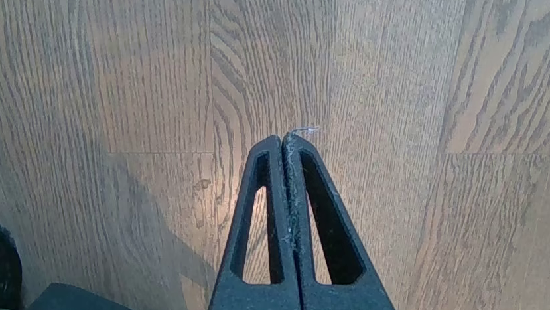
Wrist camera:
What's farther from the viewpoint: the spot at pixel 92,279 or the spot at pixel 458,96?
The spot at pixel 92,279.

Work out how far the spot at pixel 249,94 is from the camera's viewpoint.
Approximately 452 mm.

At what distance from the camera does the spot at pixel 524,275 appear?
Approximately 554 mm.

